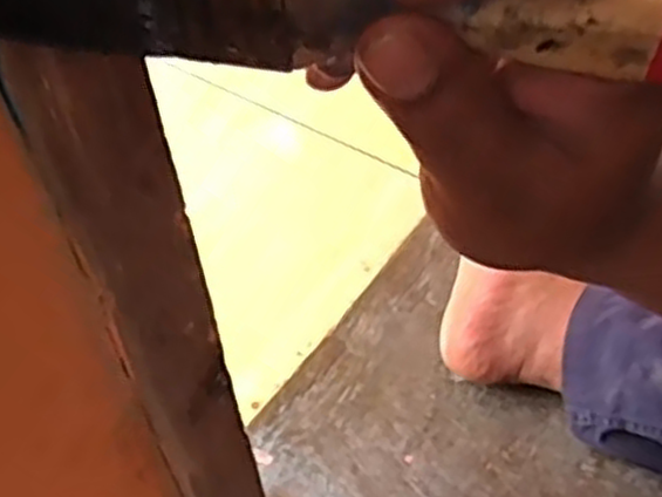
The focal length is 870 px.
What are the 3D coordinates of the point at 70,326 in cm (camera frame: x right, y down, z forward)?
(-7.5, 2.2, 24.9)

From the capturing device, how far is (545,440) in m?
0.636

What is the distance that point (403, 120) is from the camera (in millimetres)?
190

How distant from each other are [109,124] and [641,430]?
18.13 inches

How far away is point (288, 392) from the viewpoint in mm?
669

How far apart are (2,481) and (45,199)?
0.087 meters

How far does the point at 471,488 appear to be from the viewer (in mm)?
616

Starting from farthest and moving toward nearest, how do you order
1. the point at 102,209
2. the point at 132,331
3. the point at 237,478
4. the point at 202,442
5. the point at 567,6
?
the point at 237,478, the point at 202,442, the point at 132,331, the point at 102,209, the point at 567,6

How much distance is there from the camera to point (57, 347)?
0.247m

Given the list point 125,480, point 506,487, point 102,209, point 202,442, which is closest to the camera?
point 102,209

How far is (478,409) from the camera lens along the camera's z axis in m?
0.653

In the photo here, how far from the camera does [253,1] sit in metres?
0.183

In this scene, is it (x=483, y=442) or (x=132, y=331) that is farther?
(x=483, y=442)

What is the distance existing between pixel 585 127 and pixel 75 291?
145 mm

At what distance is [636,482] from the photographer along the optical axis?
1.993 ft

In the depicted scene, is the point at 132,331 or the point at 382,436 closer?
the point at 132,331

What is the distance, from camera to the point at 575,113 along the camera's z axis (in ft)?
0.662

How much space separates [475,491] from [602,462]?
0.304 feet

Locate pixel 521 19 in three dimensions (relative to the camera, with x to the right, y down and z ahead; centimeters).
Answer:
(3.9, -4.7, 17.7)

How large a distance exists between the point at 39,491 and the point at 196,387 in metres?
0.075

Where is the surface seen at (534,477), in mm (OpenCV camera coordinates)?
(144, 162, 618)

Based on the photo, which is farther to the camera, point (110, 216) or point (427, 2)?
point (110, 216)

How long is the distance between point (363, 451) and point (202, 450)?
296 mm
